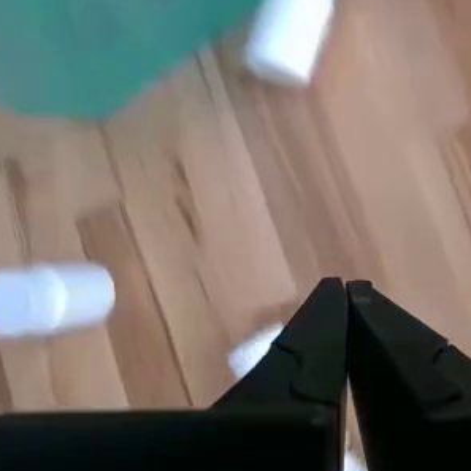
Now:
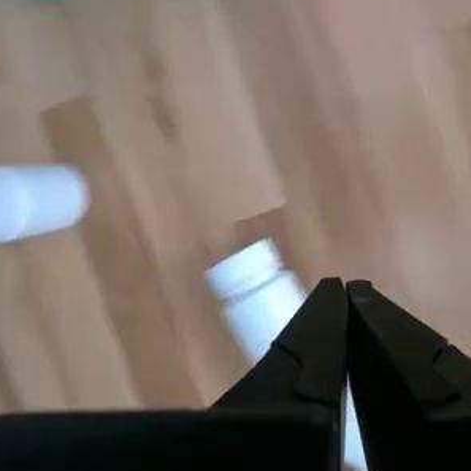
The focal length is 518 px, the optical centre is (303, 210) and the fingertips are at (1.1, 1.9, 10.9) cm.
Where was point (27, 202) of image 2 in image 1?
[63, 296]
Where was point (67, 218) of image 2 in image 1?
[98, 311]
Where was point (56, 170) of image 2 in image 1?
[88, 268]
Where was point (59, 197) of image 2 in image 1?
[90, 292]
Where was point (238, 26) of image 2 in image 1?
[255, 140]
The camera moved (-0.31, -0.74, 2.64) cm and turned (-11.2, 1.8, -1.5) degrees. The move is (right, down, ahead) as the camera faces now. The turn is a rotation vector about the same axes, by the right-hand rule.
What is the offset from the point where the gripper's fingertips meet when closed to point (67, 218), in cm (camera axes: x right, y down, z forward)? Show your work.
Same point in image 1: (98, 311)
Lens distortion: small
Corrected for the turn = (98, 311) rotated by (11.2, -1.8, 1.5) degrees = (81, 204)
Parallax in x = 81 - 67 = 14 px
Pixels from centre = 81 - 303 = -222 px
Depth = (focal length * move right - pixels from centre * move ahead) / parallax = (518 * (-0.31) - (-222) * 2.64) / 14 = (-160.58 - (-586.08)) / 14 = 425.5 / 14 = 30.4 cm
Right of the camera ≈ -14.0 cm
Down from the camera ≈ 0.4 cm
From the fingertips = (right, down, depth) - fingertips = (-14.0, 0.4, 30.4) - (1.1, 1.9, 10.9) = (-15.1, -1.5, 19.5) cm
Is that point where the fingertips would close? no
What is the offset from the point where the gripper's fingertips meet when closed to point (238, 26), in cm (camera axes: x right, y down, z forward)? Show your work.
Same point in image 1: (255, 140)
Lens distortion: small
Corrected for the turn = (255, 140) rotated by (11.2, -1.8, 1.5) degrees = (239, 31)
Parallax in y = 31 - 26 = 5 px, too small to triangulate
Depth by eye ≈ 28.0 cm
Right of the camera = (x - centre x) * depth / focal length = (238 - 303) * 28.0 / 518 = -3.5 cm
Down from the camera = (y - centre y) * depth / focal length = (26 - 210) * 28.0 / 518 = -9.9 cm
From the fingertips = (right, down, depth) - fingertips = (-3.5, -9.9, 28.0) - (1.1, 1.9, 10.9) = (-4.6, -11.8, 17.1) cm
Is that point where the fingertips would close? no
